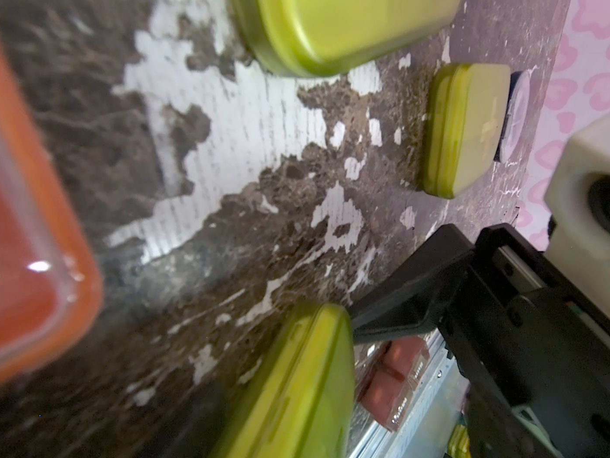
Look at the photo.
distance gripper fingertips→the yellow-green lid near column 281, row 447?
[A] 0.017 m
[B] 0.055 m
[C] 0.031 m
C

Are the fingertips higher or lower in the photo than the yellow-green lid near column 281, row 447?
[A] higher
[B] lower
A

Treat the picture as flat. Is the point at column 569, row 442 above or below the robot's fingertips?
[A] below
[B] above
A

